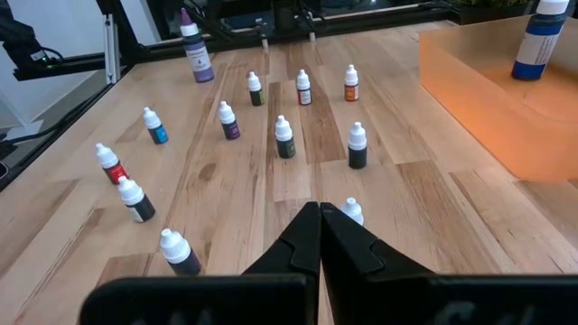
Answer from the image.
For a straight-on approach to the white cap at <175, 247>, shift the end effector 4 in left and 3 in down.
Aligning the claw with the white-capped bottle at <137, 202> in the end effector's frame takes 6 in left and 3 in down.
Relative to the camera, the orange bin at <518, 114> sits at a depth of 9 in.
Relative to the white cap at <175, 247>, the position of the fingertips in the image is higher.
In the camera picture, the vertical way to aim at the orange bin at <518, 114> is up.
